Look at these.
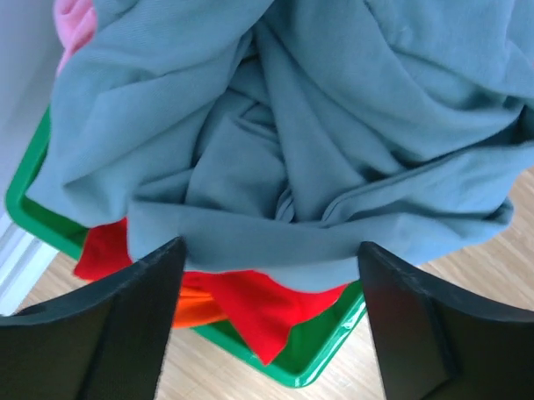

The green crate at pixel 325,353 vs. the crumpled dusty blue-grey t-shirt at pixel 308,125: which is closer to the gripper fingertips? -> crumpled dusty blue-grey t-shirt
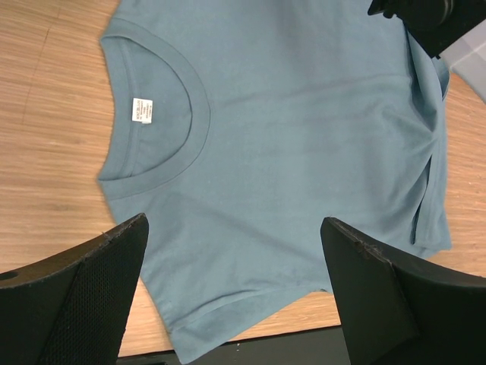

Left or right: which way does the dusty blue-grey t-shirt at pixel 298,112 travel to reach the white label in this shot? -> left
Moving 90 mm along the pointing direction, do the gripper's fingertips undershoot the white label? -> Yes.
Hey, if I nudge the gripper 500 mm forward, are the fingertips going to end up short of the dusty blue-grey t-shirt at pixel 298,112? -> No.
